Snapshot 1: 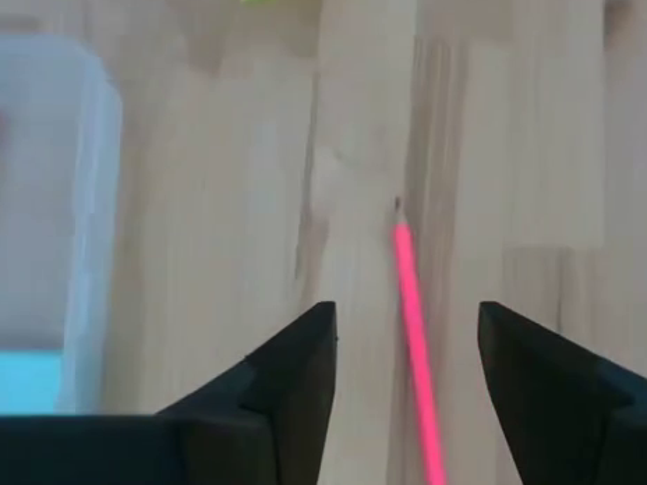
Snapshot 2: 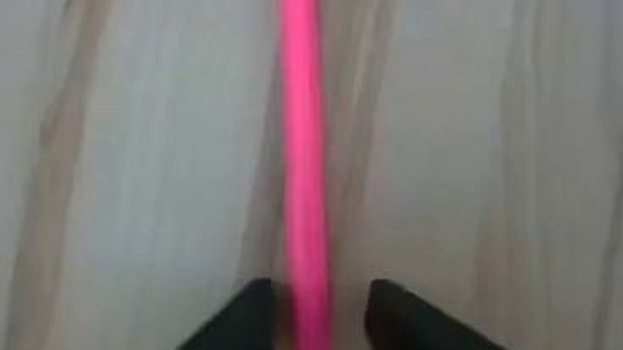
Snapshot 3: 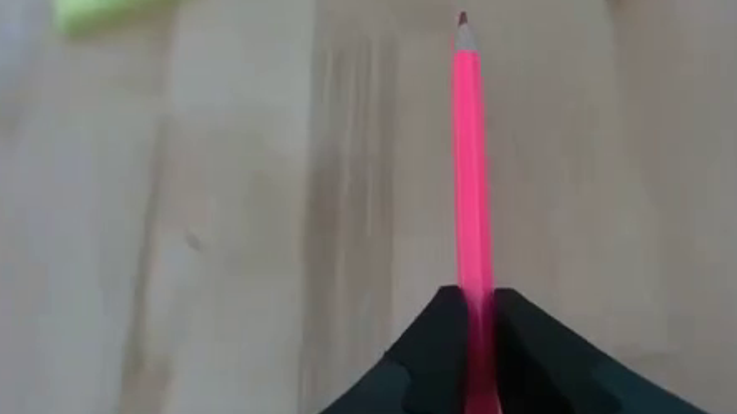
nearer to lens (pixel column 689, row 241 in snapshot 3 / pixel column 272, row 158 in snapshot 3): Pixel column 689, row 241 in snapshot 3.
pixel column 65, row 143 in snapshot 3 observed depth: 174 mm.
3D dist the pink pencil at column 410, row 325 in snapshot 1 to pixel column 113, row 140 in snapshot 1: 161 mm.
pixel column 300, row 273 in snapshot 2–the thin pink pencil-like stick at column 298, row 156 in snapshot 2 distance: 20 mm.
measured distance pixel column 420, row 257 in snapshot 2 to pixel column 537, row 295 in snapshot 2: 20 mm.
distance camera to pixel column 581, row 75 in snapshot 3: 149 mm.
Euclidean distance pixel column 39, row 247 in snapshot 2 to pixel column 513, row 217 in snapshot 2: 84 mm.
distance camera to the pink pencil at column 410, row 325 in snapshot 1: 192 mm.
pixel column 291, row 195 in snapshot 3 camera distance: 152 mm.
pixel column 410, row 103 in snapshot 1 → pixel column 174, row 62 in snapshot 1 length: 115 mm.
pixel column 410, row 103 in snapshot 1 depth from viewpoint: 210 mm.
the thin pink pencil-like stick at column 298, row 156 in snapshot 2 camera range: 96 mm.
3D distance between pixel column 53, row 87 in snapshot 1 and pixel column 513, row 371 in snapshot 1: 240 mm.
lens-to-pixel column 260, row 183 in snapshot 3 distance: 155 mm.
